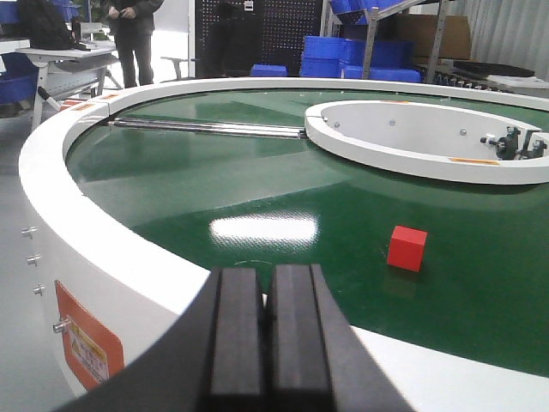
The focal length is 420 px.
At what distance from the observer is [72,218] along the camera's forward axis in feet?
1.51

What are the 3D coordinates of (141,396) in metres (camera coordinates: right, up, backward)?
(-0.020, -0.034, -0.069)

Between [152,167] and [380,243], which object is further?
[152,167]

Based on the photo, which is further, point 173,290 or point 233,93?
point 233,93

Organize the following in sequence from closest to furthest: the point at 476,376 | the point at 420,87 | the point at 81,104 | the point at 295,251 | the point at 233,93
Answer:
the point at 476,376, the point at 295,251, the point at 81,104, the point at 233,93, the point at 420,87

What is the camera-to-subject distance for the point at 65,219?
0.46 m

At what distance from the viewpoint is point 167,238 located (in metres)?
0.51

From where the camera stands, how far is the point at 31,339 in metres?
1.48

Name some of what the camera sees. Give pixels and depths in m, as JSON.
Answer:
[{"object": "red cube", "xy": [407, 248], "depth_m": 0.465}]

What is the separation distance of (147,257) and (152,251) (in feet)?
0.04

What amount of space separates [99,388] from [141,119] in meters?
1.05

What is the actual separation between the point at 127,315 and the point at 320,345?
318mm

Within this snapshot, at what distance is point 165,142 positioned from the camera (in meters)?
0.90

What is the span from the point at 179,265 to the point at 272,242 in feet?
0.51

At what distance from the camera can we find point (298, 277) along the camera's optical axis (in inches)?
4.21

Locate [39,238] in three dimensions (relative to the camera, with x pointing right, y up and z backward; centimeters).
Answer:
(-26.6, -5.9, -50.3)

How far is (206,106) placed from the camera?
1.30 metres

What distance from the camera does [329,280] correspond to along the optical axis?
444 mm
